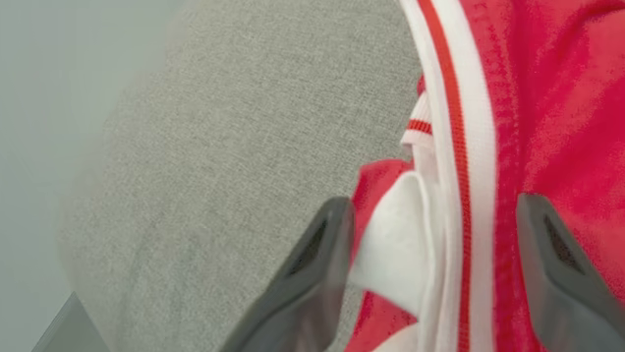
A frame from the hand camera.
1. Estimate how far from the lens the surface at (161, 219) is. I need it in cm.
31.1
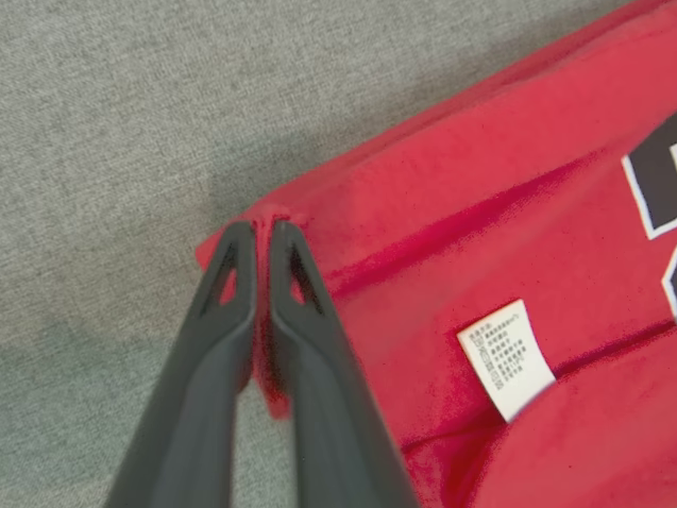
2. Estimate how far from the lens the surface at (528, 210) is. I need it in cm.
18.7
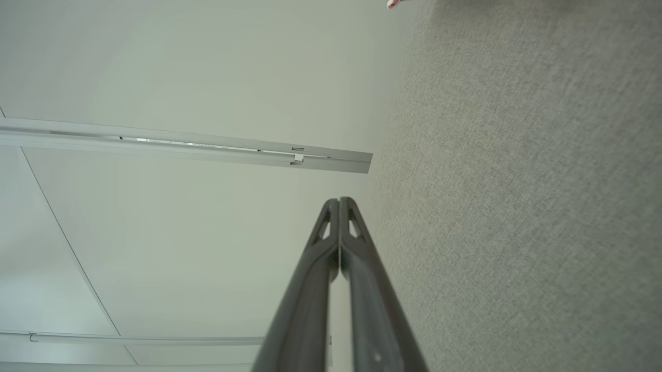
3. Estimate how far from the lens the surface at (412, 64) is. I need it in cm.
30.1
